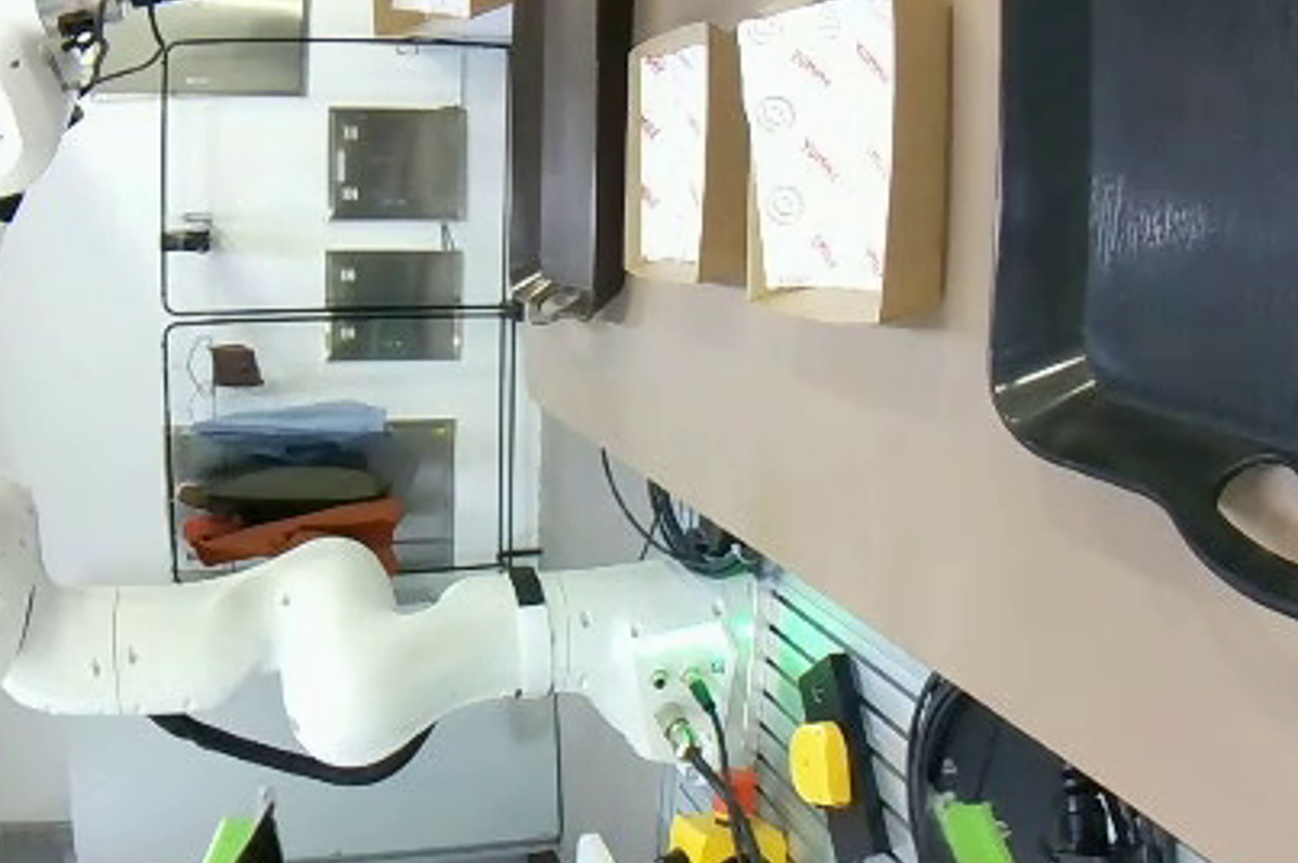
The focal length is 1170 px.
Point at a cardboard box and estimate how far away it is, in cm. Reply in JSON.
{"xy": [697, 233], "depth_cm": 61.8}
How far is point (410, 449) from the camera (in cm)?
440.0
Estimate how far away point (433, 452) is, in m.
4.424
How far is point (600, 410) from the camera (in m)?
0.901
